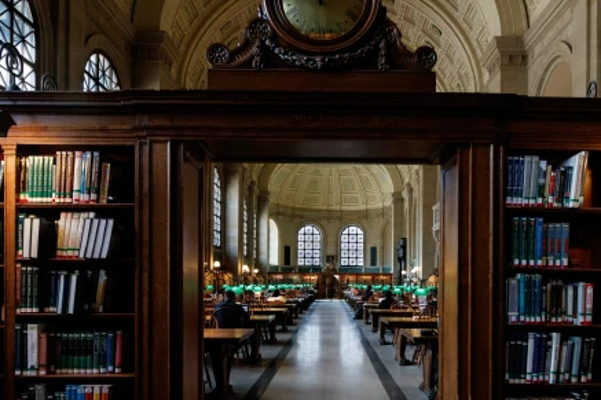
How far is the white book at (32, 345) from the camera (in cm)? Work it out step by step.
Edges: (32, 323), (32, 374)
True size ~ 35.5 cm
Size in pixels = 374 - 323 = 51 px
Focal length ~ 580 px
Depth = focal length * true size / size in pixels = 580 * 35.5 / 51 = 403.7 cm
